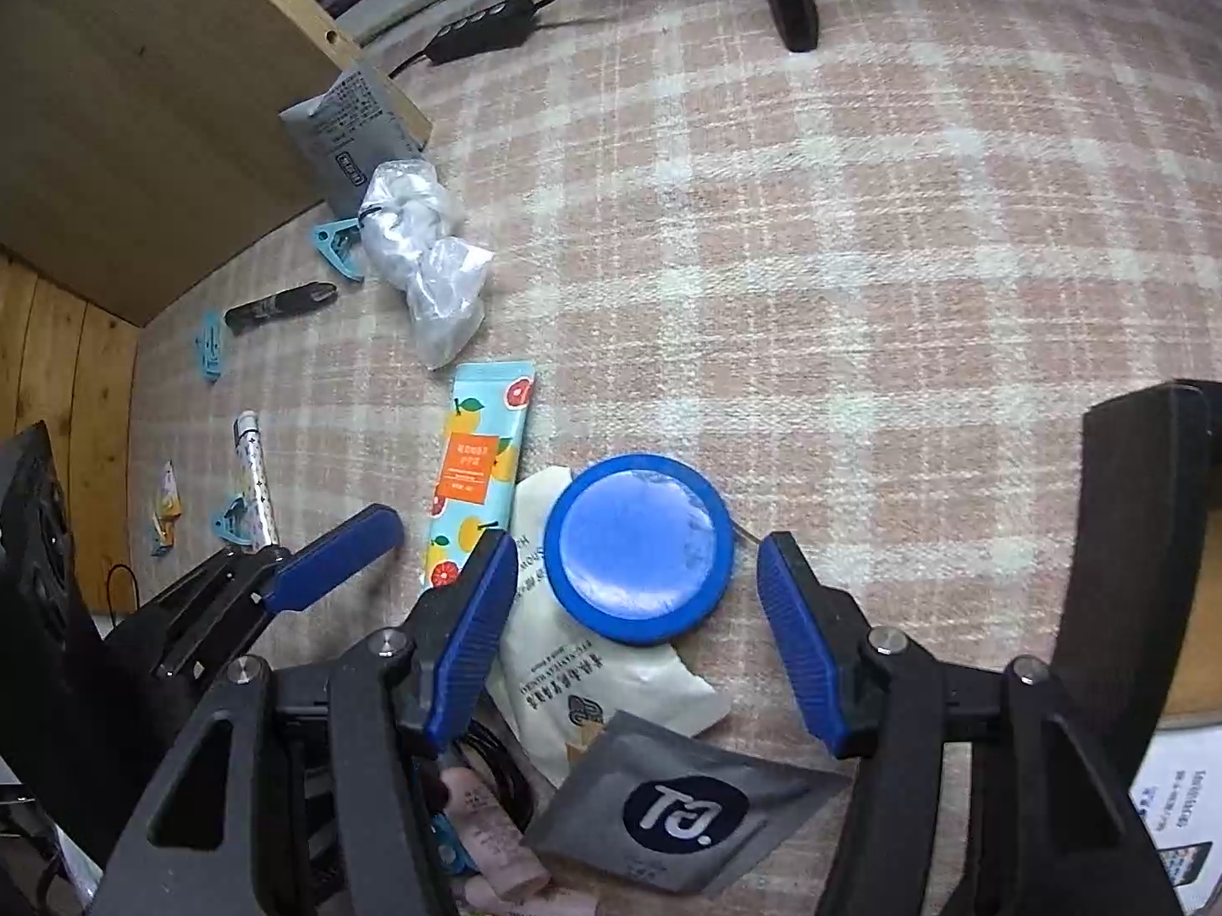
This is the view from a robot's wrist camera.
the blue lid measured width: 4.9 cm.
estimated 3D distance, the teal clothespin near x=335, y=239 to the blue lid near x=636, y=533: 21.0 cm.
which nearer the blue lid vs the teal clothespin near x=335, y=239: The blue lid.
